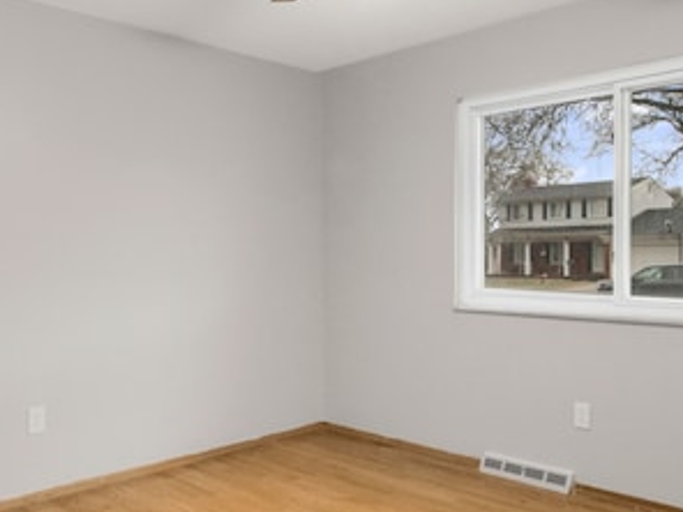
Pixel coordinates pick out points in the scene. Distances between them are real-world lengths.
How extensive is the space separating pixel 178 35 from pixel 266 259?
143 centimetres

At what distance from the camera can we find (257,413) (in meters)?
4.31

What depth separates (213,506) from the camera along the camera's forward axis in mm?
3246

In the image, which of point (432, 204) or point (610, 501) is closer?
point (610, 501)

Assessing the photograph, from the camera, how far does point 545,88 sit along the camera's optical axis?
3696 millimetres

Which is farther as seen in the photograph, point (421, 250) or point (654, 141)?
point (421, 250)

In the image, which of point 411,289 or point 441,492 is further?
point 411,289

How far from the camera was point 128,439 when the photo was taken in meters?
3.65

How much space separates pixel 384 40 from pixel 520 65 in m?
0.82

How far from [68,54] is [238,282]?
1.60m

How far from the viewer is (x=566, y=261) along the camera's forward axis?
3.71 m

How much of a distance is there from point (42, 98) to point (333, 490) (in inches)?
96.1

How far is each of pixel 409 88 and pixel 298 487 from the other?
95.0 inches

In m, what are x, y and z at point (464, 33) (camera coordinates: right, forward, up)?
(0.69, 3.97, 1.25)

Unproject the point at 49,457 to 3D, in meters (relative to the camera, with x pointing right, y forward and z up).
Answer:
(-1.45, 3.33, -1.00)

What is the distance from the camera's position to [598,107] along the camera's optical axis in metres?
3.61

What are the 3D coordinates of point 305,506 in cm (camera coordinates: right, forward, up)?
(-18, 326, -121)

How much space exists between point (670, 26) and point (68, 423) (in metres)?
3.45

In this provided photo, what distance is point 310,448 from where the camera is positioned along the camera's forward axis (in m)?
4.25

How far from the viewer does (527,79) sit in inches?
147

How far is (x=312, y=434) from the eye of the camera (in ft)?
14.9
